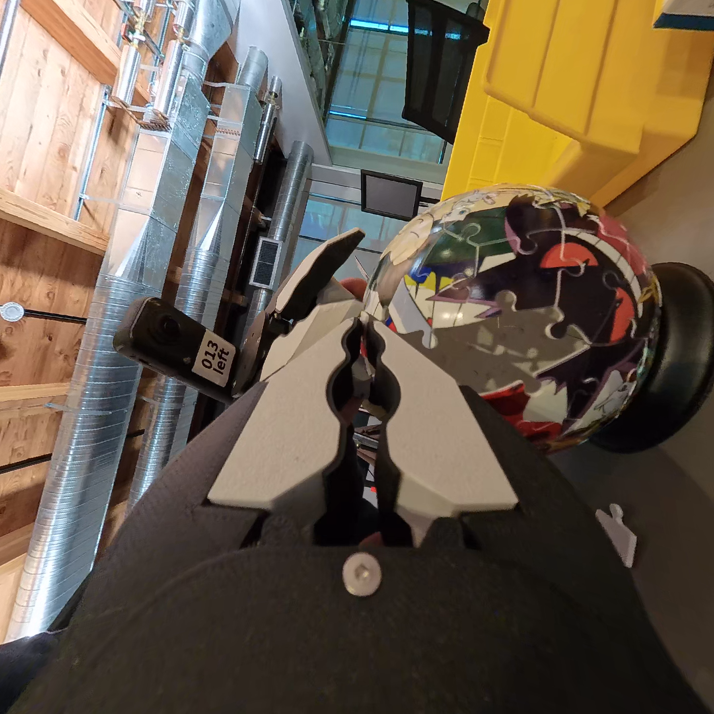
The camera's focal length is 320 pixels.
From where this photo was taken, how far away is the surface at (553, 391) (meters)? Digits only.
0.105
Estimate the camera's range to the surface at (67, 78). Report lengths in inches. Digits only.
89.2
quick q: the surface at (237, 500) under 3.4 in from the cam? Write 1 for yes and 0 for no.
1
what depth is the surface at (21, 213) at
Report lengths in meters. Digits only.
1.960
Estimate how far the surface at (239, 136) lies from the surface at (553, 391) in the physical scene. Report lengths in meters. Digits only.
3.984
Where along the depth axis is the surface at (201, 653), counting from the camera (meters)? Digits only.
0.042
